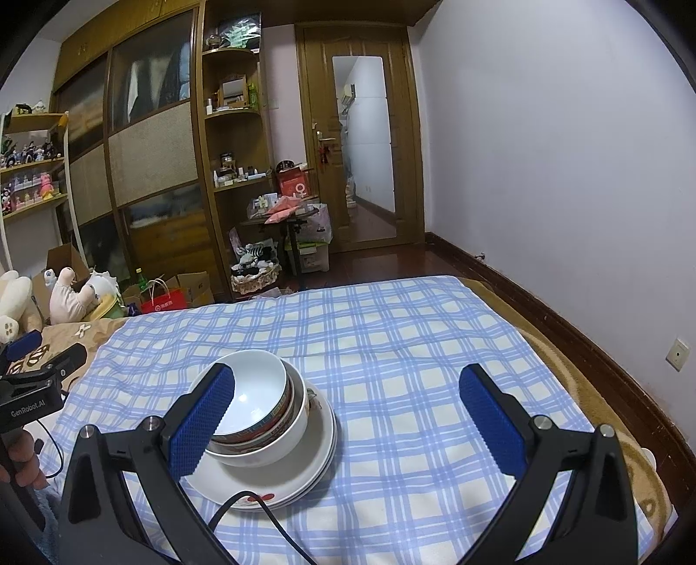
Point to a blue checked cloth, then give the depth in inches. Return JSON. -> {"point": [391, 347], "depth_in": 15.4}
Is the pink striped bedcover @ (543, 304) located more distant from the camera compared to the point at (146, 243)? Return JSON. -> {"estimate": null}
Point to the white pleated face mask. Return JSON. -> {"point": null}
